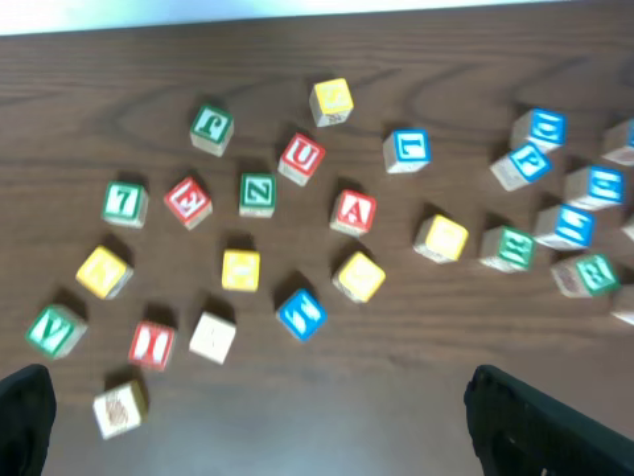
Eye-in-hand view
- the green-framed cube seen at (258, 184) forward offset from the fingertips along the gripper's pointing direction: 28.1 cm
- side offset from the jaws to the green-framed cube seen at (258, 184): Right 0.1 cm
